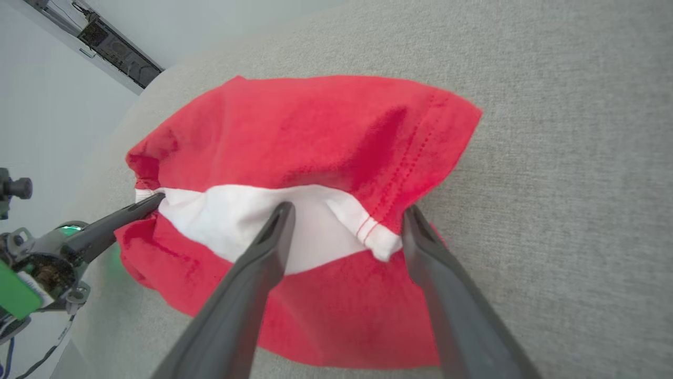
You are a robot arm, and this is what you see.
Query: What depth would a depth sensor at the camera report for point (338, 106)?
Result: 0.106 metres
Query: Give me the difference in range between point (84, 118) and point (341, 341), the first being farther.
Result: 0.625 metres
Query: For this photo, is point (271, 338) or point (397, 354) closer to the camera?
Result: point (397, 354)
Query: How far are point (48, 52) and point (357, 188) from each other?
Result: 1.041 metres
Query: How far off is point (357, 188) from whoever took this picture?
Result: 0.106 metres
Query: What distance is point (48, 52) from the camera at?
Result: 0.663 metres
